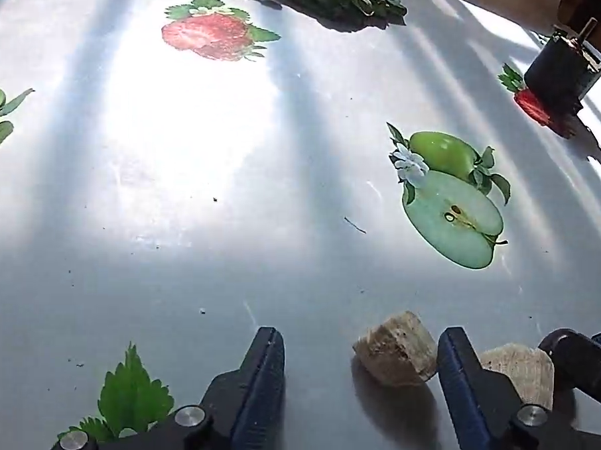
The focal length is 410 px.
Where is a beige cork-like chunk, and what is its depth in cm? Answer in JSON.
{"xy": [397, 350], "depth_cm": 11.9}
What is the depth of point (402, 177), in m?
0.195
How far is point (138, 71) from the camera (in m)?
0.175
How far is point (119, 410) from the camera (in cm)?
9.8
